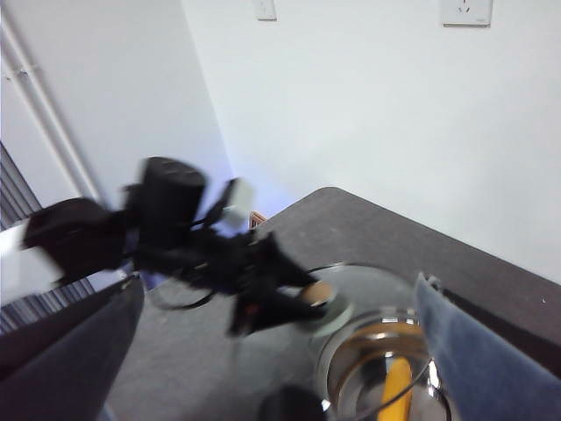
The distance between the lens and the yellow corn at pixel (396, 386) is 56cm.
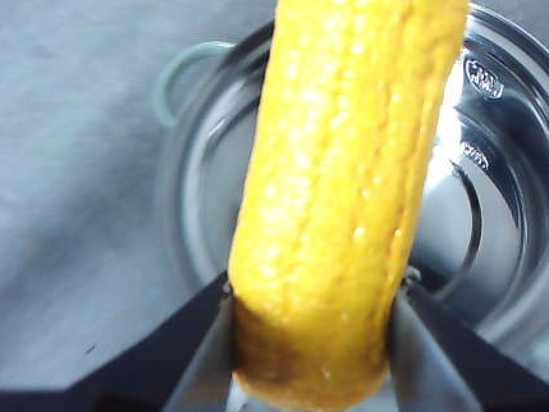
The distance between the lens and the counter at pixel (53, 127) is 54cm.
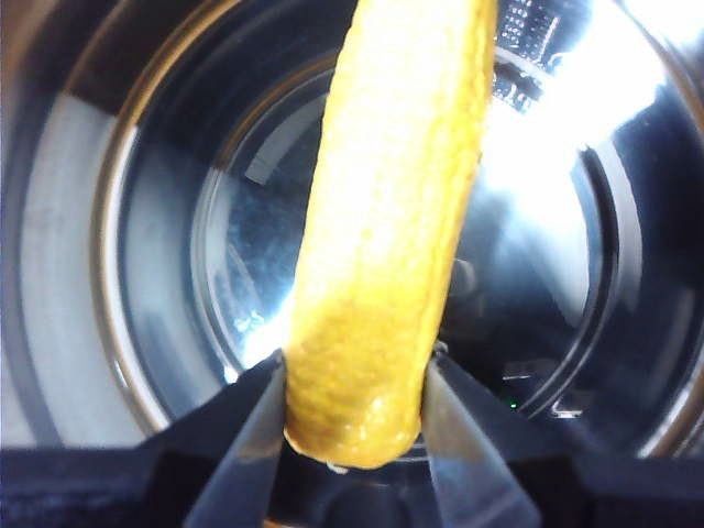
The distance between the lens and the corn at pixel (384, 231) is 11cm.
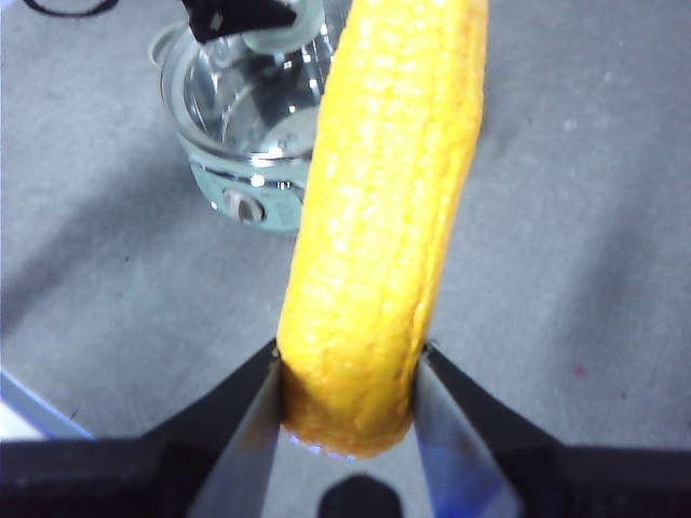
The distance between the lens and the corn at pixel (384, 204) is 11cm.
